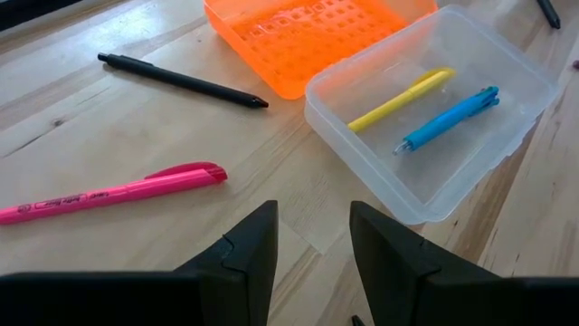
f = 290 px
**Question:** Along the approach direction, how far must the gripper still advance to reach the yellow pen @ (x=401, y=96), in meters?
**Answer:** 0.172 meters

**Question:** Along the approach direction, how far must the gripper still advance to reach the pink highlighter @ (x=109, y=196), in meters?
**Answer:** 0.069 meters

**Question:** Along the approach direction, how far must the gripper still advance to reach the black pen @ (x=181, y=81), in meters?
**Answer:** 0.151 meters

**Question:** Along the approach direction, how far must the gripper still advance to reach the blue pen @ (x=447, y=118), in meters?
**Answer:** 0.158 meters

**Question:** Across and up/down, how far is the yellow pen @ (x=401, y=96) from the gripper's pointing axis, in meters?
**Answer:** right 0.088 meters, then up 0.024 meters

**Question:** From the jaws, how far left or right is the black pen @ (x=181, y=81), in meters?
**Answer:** left 0.101 meters

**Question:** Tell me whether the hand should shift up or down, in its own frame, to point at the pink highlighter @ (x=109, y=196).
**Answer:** down

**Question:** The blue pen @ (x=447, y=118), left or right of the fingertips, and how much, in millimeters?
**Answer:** right 126 millimeters

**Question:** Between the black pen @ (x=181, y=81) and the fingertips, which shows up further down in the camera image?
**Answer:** the fingertips

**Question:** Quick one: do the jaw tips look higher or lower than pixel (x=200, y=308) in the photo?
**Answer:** higher

